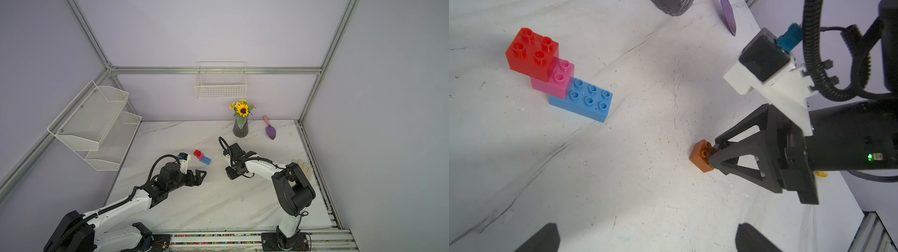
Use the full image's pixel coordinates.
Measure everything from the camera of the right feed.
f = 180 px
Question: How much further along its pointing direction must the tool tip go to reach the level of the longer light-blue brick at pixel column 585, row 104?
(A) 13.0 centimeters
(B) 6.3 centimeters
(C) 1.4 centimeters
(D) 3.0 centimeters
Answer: A

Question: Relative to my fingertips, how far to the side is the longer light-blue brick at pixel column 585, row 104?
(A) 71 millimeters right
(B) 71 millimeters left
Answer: B

